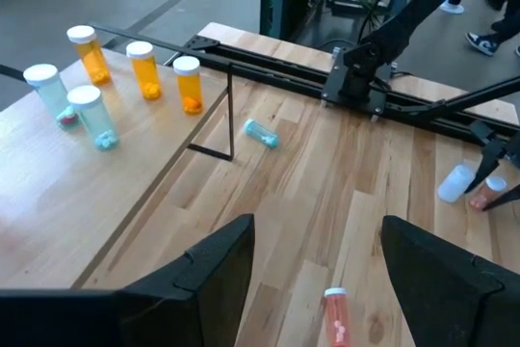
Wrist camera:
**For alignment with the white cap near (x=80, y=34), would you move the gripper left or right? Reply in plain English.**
Left, I think.

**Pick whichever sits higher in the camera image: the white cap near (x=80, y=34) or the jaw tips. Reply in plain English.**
In the camera image, the white cap near (x=80, y=34) appears higher than the jaw tips.

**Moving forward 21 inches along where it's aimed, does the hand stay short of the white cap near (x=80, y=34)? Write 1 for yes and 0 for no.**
0

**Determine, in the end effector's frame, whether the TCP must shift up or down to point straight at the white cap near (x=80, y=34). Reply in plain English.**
It's up in the gripper's frame.

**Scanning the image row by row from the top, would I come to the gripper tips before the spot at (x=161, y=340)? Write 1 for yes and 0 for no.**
1.

